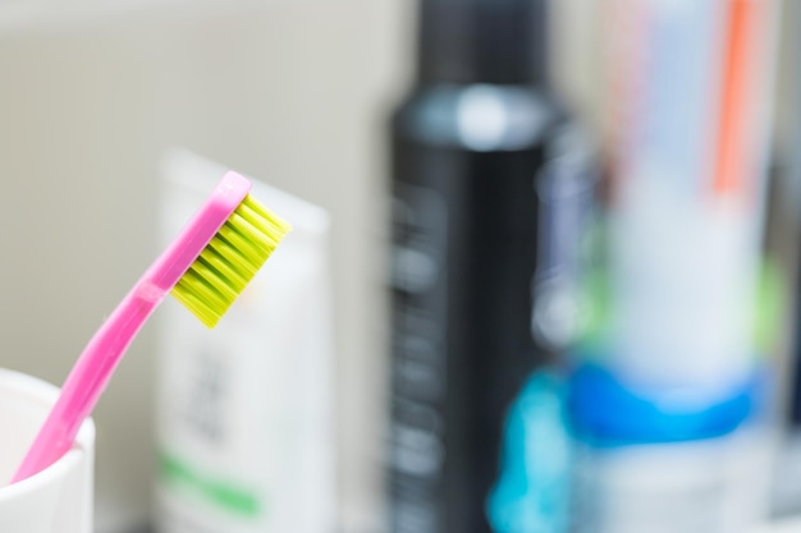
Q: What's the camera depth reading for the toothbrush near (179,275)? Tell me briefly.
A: Roughly 38.8 centimetres from the viewpoint.
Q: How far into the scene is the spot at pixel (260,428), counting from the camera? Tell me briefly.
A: It's 51.1 centimetres away.
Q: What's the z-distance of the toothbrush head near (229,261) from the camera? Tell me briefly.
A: Somewhere near 39.1 centimetres.
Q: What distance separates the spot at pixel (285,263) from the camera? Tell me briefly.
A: 50.9 centimetres.
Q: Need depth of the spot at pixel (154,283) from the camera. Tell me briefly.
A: The spot at pixel (154,283) sits about 38.9 centimetres away.
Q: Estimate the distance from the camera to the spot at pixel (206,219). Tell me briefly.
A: 38.3 centimetres from the camera.
